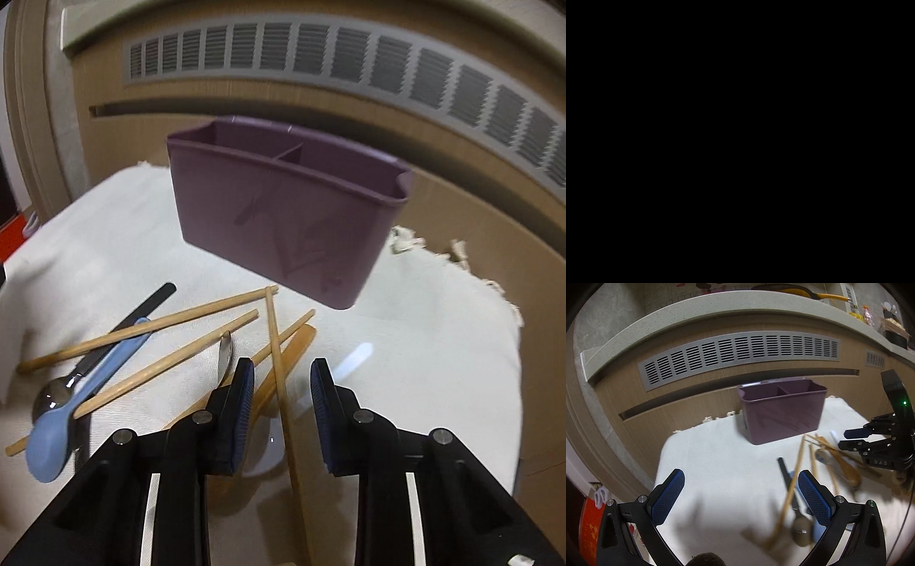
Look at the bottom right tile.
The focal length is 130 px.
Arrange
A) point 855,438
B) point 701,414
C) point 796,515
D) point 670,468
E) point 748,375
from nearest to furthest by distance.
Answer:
point 796,515 < point 855,438 < point 670,468 < point 748,375 < point 701,414

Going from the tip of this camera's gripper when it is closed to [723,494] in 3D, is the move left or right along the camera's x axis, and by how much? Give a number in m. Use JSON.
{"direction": "left", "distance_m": 0.028}

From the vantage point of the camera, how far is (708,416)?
35.8 cm

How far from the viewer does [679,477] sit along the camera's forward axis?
3.84 inches

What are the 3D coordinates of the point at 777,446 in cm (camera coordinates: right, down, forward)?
(7.6, 3.4, 27.1)

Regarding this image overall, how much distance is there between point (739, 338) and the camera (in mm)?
253

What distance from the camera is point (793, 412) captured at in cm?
24.6

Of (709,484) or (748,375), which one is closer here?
(709,484)

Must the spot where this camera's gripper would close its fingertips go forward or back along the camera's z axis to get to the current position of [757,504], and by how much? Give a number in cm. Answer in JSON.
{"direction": "forward", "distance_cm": 4.9}

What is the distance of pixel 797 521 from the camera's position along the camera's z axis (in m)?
0.14

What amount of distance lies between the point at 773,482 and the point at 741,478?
0.06m

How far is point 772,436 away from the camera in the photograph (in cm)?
27.5

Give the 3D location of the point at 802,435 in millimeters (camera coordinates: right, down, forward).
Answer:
(141, 12, 286)

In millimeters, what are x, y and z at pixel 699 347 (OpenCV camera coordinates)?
(-93, -185, 248)

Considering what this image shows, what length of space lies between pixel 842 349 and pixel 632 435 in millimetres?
753

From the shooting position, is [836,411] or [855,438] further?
[836,411]

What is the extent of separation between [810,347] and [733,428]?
31.2cm

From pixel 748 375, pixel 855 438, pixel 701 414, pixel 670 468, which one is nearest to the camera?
pixel 855 438

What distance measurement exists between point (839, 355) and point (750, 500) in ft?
1.61

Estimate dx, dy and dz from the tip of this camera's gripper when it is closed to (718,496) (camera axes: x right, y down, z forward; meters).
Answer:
(-0.036, 0.074, 0.068)

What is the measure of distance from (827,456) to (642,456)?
1.836ft

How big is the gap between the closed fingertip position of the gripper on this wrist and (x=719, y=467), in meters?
0.13

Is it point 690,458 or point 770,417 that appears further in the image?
point 690,458

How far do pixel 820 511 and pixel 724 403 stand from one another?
12.69 inches

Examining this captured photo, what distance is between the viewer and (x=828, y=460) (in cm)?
21.6

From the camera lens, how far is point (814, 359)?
1.008 feet

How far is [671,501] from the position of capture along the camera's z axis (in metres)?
0.08
